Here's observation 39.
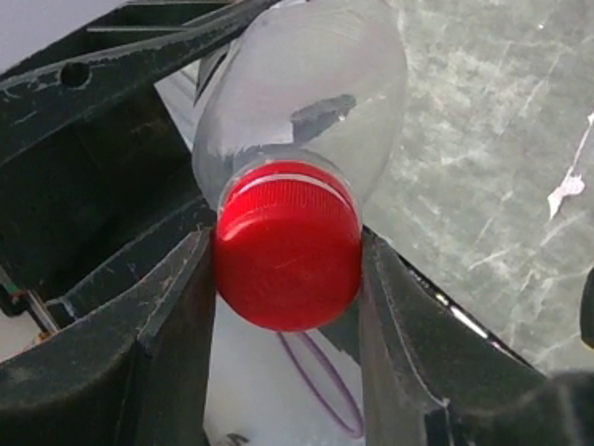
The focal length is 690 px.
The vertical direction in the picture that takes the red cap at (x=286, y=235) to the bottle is up.
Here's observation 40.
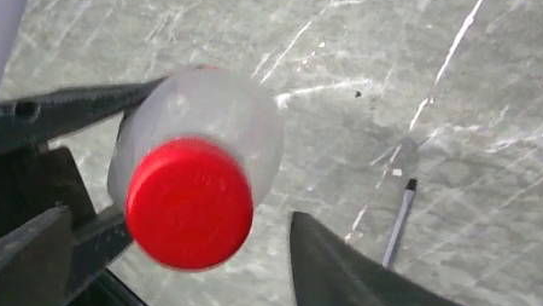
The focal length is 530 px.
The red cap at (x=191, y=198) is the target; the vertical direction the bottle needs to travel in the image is down.
